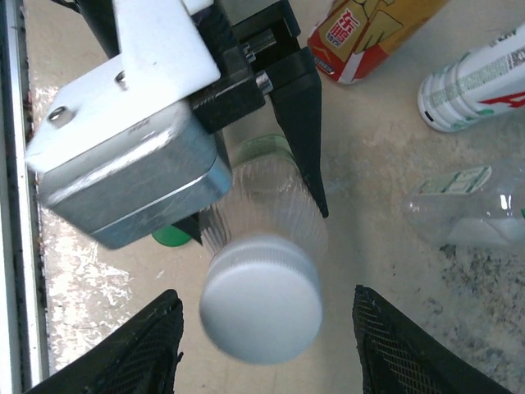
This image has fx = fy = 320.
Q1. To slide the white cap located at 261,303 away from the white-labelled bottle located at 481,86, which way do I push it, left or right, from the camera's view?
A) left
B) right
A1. A

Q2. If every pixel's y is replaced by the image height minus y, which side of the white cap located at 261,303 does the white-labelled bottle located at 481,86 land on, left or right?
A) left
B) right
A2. B

